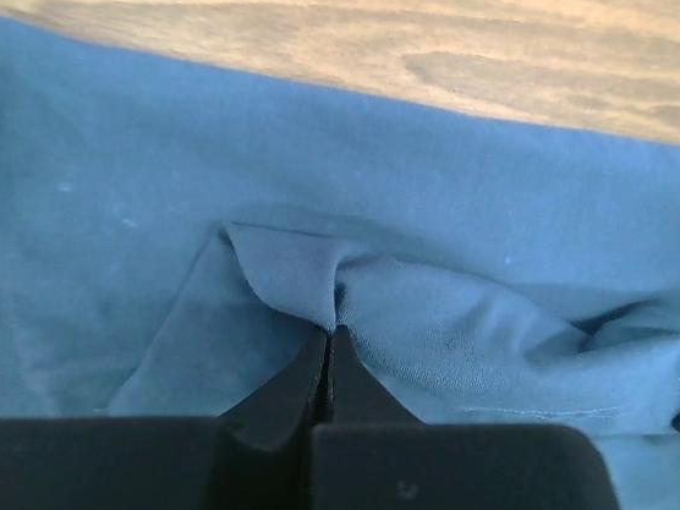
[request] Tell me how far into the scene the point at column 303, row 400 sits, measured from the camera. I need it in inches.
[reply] 3.4 inches
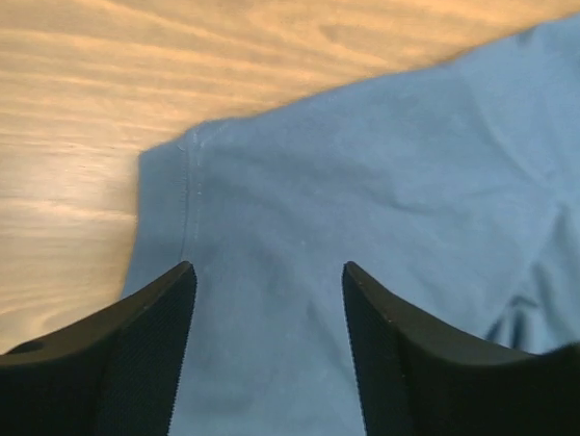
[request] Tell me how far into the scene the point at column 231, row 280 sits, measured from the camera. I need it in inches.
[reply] 8.9 inches
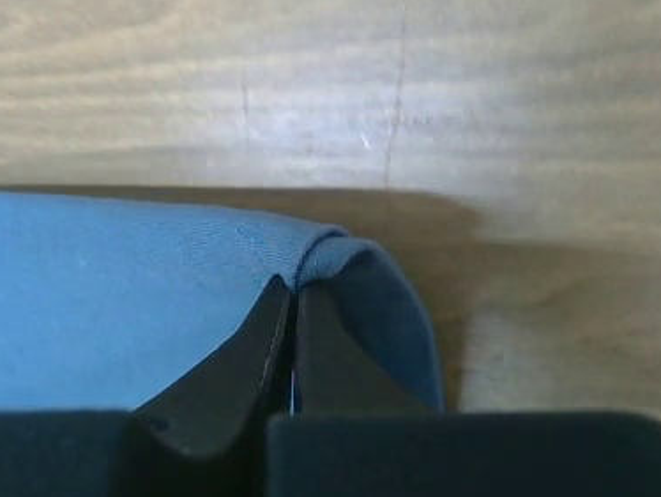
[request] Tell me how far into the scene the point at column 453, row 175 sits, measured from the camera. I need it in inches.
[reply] 6.9 inches
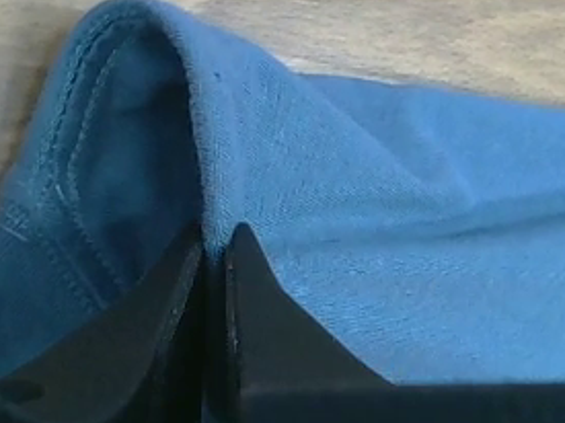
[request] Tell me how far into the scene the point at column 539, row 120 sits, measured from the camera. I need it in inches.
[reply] 8.9 inches
